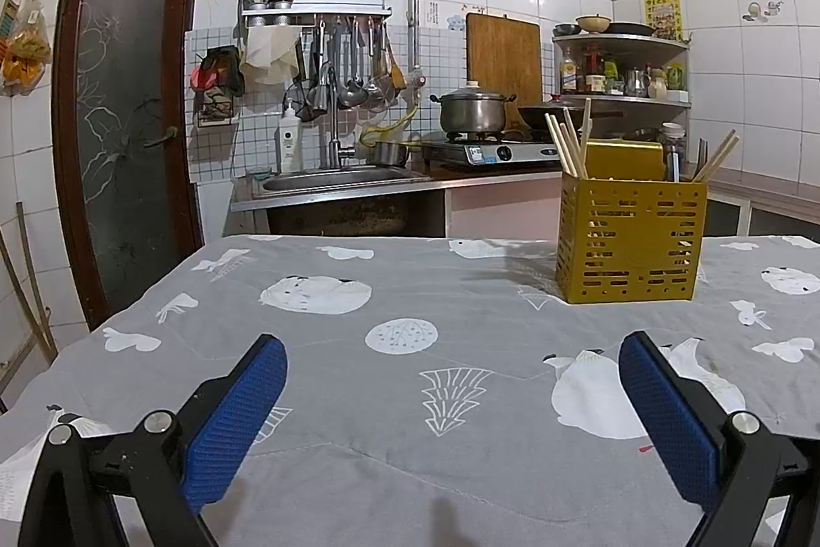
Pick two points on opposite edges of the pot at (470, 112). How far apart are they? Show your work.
True size ≈ 17.0 cm
Opposite edges: (473, 86), (473, 133)
Size in the image = 133 - 86 = 47 px
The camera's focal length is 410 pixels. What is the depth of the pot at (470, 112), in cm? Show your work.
Distance from the camera = focal length × true size / size in the image = 410 × 17.0 / 47 = 148.3 cm
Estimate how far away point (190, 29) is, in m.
1.196
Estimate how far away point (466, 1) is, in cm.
171.1
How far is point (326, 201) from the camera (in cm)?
108.6
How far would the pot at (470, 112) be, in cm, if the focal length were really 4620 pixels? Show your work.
Distance from the camera = focal length × true size / size in the image = 4620 × 17.0 / 47 = 1671.1 cm
